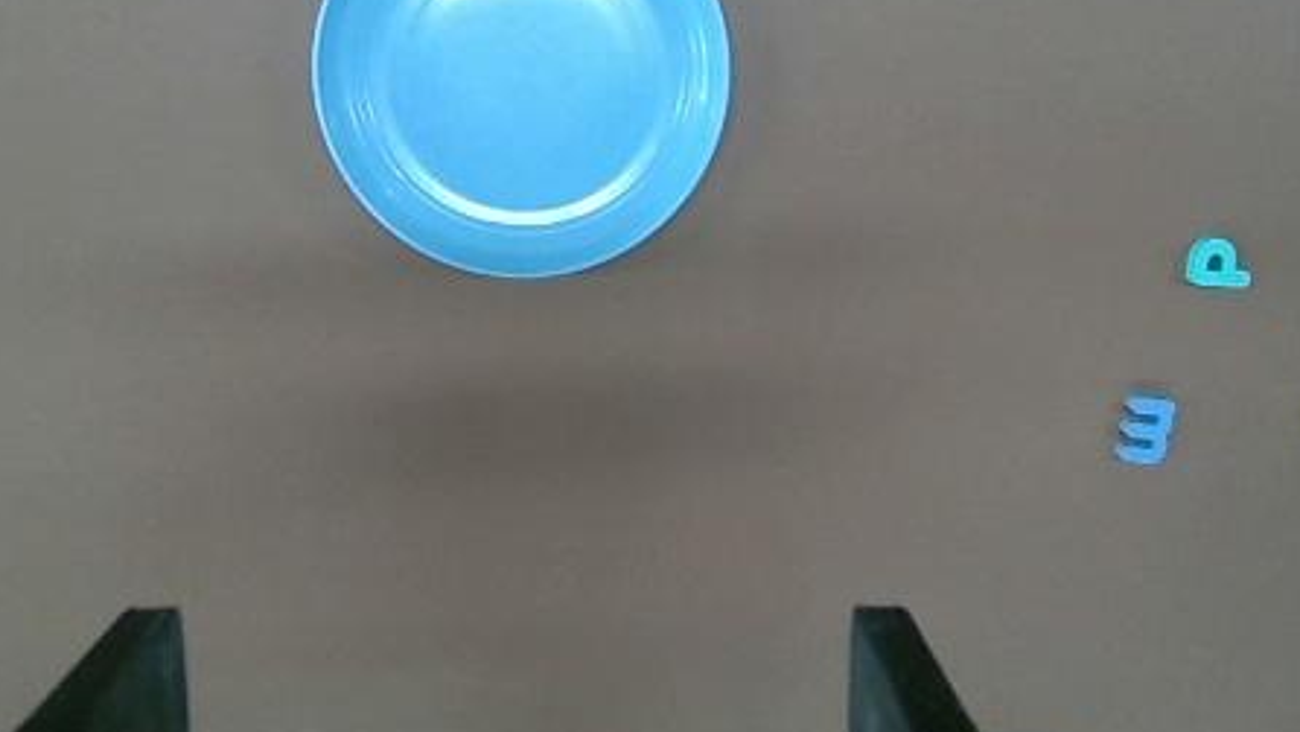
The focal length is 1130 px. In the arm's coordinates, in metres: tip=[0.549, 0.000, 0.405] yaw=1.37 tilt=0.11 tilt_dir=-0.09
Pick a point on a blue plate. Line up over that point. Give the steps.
Blue plate: pixel (520, 59)
Spot straight below the gripper: (560, 169)
Gap right in the picture ≈ -0.018 m
Gap up in the picture ≈ 0.054 m
Picture right, in the arm's axes = (cos(yaw), sin(yaw)) = (cos(1.37), sin(1.37)) = (0.199, 0.980)
Picture up, in the arm's axes = (-sin(yaw), cos(yaw)) = (-0.980, 0.199)
Move = gap right · picture right + gap up · picture up = -0.018 · (0.199, 0.980) + 0.054 · (-0.980, 0.199) = (-0.057, -0.007) m
New position = tip + move = (0.549, 0.000) + (-0.057, -0.007) = (0.492, -0.007) m
Length of the move = √((-0.057)² + (-0.007)²) = 0.057 m
Lined up to begin with (within 0.02 m)? 0.057 ≥ 0.02, so no
